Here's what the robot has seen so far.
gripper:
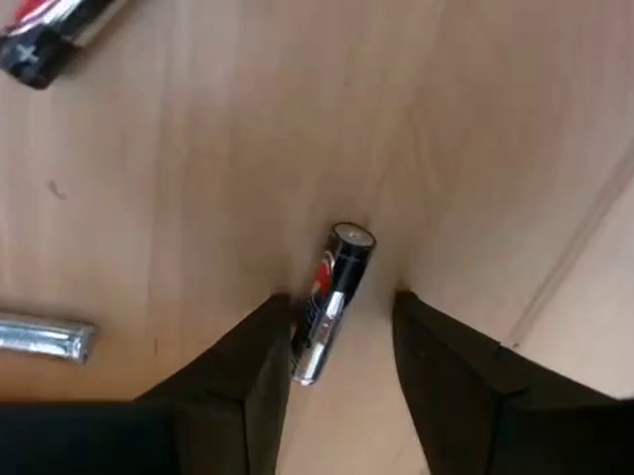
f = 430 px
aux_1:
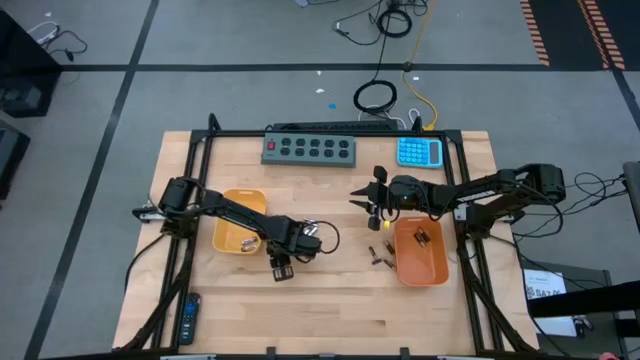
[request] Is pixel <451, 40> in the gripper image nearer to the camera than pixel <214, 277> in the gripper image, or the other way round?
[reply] pixel <451, 40> in the gripper image
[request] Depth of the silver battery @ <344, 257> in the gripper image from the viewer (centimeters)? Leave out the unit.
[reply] 8.8
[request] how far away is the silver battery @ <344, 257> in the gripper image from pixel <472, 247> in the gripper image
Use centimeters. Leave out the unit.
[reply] 2.9
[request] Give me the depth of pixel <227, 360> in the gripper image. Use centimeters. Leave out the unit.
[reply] 6.9
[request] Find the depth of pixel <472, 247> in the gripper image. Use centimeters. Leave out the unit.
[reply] 9.5
